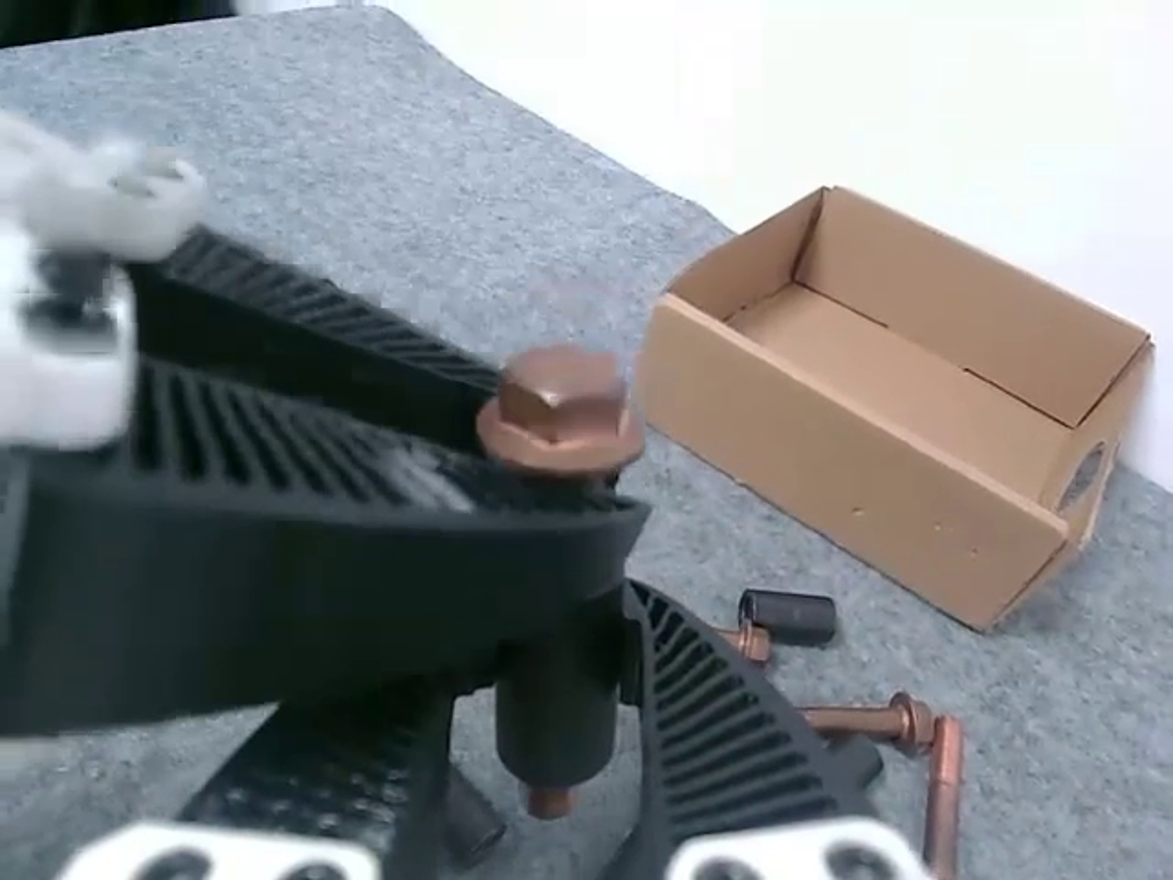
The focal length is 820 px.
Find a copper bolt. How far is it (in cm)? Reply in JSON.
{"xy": [559, 420], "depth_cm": 9.9}
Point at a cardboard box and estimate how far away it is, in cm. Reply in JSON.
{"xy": [898, 385], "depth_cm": 45.7}
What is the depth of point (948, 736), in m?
0.300
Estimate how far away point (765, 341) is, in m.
0.457
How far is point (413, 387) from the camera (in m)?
0.109
